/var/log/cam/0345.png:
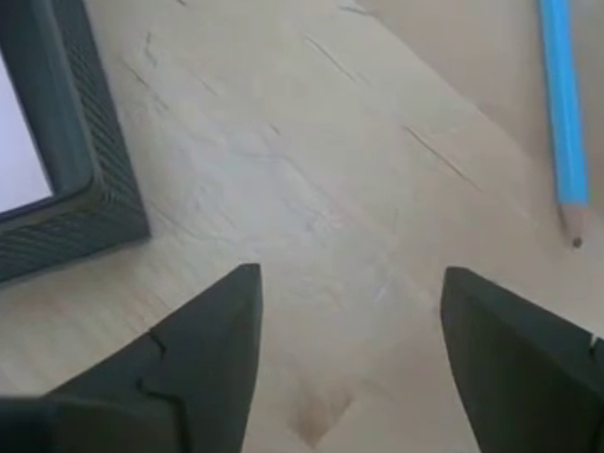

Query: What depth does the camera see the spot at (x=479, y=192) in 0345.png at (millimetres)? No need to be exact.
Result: 149
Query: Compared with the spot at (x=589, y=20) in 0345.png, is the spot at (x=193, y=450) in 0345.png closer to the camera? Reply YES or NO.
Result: YES
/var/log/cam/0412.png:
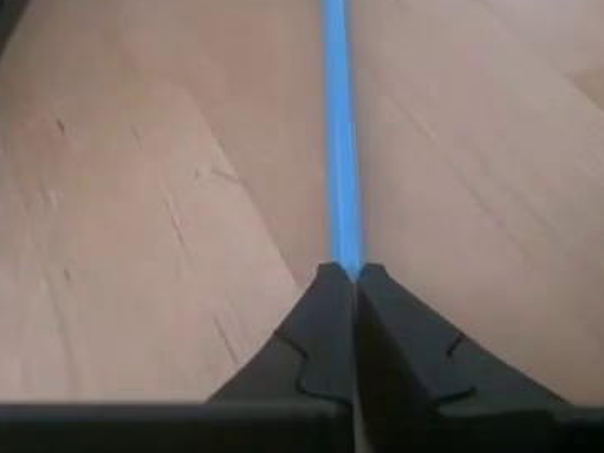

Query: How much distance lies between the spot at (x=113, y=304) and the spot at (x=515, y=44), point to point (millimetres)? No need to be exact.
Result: 134
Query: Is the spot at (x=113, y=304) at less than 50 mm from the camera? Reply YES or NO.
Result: NO
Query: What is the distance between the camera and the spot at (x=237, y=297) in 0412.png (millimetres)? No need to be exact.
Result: 118
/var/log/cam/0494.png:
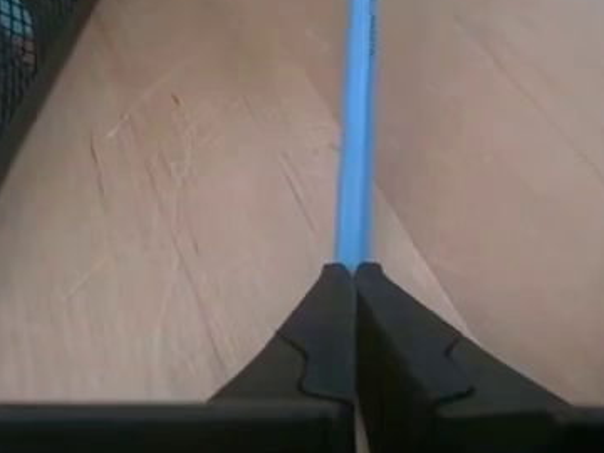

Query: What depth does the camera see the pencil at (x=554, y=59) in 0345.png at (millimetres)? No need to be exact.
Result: 156
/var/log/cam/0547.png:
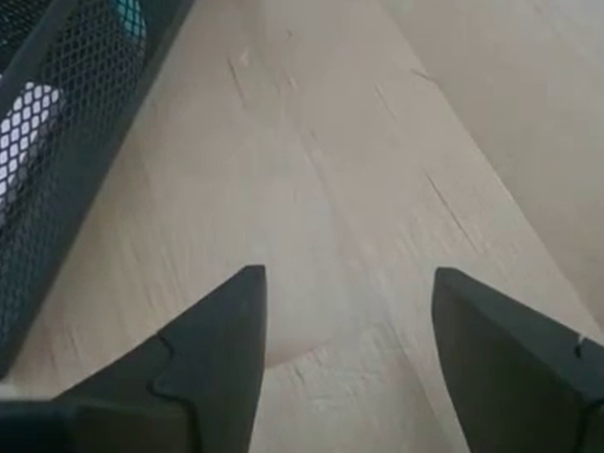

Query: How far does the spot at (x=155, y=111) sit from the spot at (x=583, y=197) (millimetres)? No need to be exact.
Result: 137
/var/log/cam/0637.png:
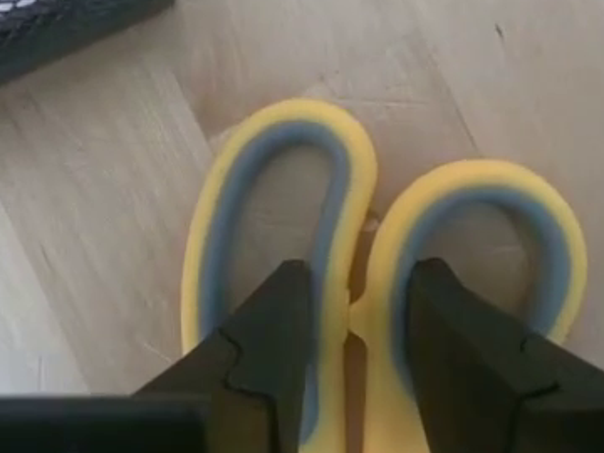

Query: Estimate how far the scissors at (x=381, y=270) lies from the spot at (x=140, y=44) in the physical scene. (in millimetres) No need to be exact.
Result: 61
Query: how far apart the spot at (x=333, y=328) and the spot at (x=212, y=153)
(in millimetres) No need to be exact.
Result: 39
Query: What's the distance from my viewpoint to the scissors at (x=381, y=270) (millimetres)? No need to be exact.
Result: 94
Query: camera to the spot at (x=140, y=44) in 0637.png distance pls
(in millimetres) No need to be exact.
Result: 101
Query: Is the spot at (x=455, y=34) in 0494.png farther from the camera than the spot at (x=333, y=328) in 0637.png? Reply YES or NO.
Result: YES
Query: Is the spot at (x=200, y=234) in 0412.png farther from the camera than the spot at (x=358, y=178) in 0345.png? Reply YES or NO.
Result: NO
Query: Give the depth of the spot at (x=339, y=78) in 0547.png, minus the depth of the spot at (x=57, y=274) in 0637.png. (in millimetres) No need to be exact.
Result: 77
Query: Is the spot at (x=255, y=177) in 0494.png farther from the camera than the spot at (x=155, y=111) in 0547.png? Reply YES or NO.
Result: NO
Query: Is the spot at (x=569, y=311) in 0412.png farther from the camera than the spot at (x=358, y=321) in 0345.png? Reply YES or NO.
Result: NO
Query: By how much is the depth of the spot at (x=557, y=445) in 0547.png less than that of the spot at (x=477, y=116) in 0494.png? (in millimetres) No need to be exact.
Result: 58
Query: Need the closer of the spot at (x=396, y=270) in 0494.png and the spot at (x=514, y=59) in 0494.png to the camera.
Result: spot at (x=396, y=270) in 0494.png
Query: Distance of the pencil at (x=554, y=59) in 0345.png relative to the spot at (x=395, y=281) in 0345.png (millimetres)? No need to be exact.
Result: 81
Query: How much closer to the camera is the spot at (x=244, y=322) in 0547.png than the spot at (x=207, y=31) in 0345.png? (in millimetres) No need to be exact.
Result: 73
